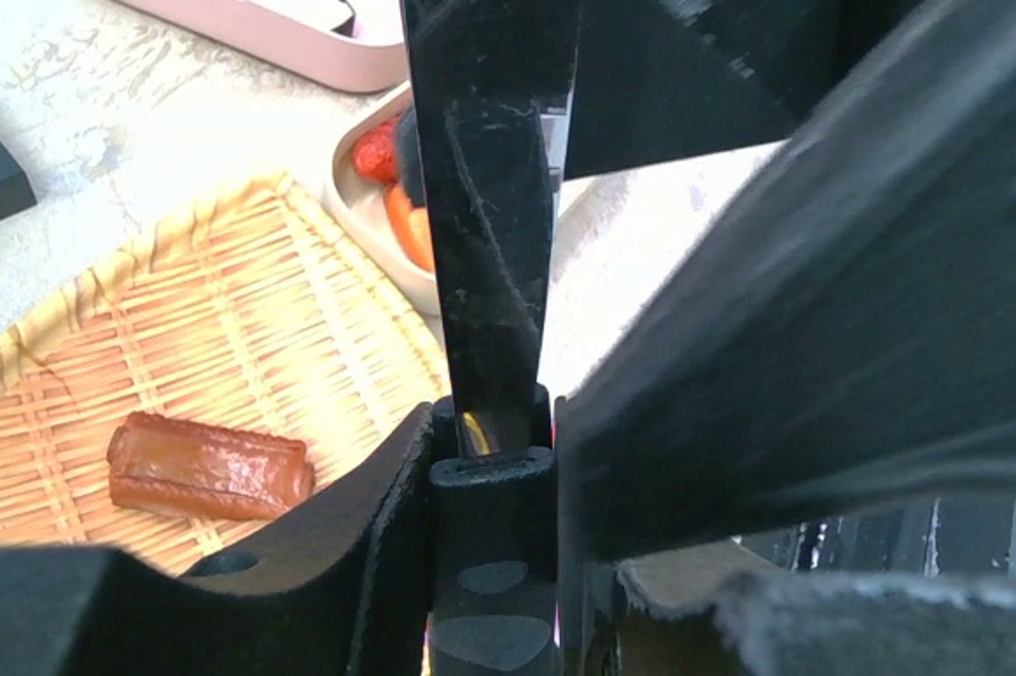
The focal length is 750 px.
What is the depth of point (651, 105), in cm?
12.1
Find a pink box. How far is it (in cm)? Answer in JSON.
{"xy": [357, 63], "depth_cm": 38.4}
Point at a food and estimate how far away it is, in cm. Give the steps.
Position in the image: (193, 469)
Endpoints: (202, 516), (218, 428)
Size in pixels = √((218 - 202)² + (516 - 428)²) = 89 px
Actual size ≈ 3.2 cm
Distance from the camera = focal length · actual size / size in pixels = 750 · 3.2 / 89 = 27.0 cm
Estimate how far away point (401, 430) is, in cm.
12.2
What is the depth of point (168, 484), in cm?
27.3
